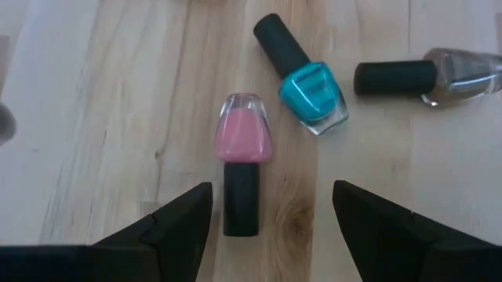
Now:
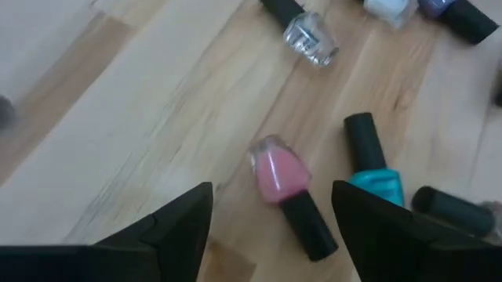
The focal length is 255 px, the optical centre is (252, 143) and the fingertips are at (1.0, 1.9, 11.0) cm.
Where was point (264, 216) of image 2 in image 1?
[211, 164]
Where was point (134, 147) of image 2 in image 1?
[64, 151]
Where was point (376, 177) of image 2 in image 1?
[301, 74]
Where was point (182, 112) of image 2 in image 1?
[95, 98]
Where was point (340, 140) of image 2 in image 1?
[262, 56]
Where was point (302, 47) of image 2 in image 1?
out of view
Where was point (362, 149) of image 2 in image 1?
[279, 53]
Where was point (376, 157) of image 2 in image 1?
[297, 55]
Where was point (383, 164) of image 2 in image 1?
[307, 59]
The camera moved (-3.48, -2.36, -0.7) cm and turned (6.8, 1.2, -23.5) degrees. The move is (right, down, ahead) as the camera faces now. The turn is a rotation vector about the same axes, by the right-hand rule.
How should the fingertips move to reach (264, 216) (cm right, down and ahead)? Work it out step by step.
Same point in image 1: (211, 164)
Lens distortion: small
With the camera's turn undone = (211, 164) rotated by (-6.8, -1.2, 23.5) degrees = (194, 175)
Disparity in x = 194 − 264 = -70 px
Pixels from centre = 194 − 252 = -58 px
Depth = (focal length × move right − pixels from centre × move ahead) / disparity = (255 × (-3.48) − (-58) × (-0.7)) / (-70) = (-887.4 − 40.6) / (-70) = -928 / (-70) = 13.3 cm
Right of the camera = (x − centre x) × depth / focal length = (264 − 252) × 13.3 / 255 = 0.6 cm
Down from the camera = (y − centre y) × depth / focal length = (216 − 143) × 13.3 / 255 = 3.8 cm
Offset = (right, down, depth) − fingertips = (0.6, 3.8, 13.3) − (1.0, 1.9, 11.0) = (-0.4, 1.9, 2.3) cm
If I closed now, would that point be between the fingertips? no
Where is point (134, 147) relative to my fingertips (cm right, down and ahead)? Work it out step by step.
Same point in image 1: (64, 151)
Lens distortion: small
With the camera's turn undone = (64, 151) rotated by (-6.8, -1.2, 23.5) degrees = (64, 103)
Disparity in x = 64 − 134 = -70 px
Pixels from centre = 64 − 252 = -188 px
Depth = (focal length × move right − pixels from centre × move ahead) / disparity = (255 × (-3.48) − (-188) × (-0.7)) / (-70) = (-887.4 − 131.6) / (-70) = -1019 / (-70) = 14.6 cm
Right of the camera = (x − centre x) × depth / focal length = (134 − 252) × 14.6 / 255 = -6.8 cm
Down from the camera = (y − centre y) × depth / focal length = (147 − 143) × 14.6 / 255 = 0.2 cm
Offset = (right, down, depth) − fingertips = (-6.8, 0.2, 14.6) − (1.0, 1.9, 11.0) = (-7.8, -1.7, 3.6) cm
If I closed now, would that point be between the fingertips? no
